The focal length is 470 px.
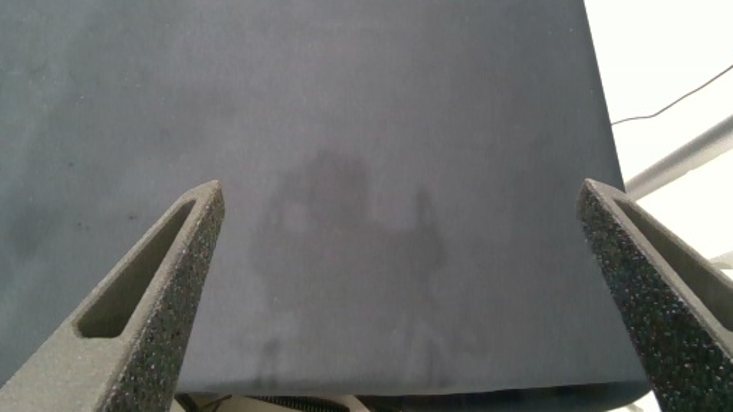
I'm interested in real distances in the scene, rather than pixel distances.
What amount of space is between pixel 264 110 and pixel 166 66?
3.26 inches

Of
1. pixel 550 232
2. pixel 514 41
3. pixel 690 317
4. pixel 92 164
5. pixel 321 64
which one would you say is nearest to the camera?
pixel 690 317

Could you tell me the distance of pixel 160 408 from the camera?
8.5cm

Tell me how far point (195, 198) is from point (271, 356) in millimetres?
205

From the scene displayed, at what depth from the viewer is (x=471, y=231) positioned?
1.115ft

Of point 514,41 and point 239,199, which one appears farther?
point 514,41

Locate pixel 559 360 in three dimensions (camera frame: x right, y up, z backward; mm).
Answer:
(131, -105, -316)

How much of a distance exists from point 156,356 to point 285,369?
0.728 feet

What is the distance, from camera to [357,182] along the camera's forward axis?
34.2cm

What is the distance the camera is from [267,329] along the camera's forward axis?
0.977ft

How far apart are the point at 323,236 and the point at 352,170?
2.16 inches

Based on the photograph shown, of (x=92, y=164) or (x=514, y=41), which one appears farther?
(x=514, y=41)

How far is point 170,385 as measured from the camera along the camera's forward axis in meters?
0.090

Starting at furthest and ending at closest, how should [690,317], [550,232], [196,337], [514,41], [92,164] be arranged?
[514,41] > [550,232] > [92,164] > [196,337] > [690,317]

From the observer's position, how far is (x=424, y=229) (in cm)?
33.6

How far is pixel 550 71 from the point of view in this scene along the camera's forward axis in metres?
0.398

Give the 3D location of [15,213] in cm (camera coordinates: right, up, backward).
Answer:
(-23.2, -0.5, -30.2)

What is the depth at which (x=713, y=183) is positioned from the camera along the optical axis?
2.448ft

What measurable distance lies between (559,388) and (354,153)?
22.0 centimetres

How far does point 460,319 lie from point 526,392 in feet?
0.229

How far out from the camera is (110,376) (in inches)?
2.74

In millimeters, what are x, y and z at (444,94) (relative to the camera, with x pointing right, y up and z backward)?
(62, 89, -377)

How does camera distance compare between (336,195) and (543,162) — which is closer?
(336,195)
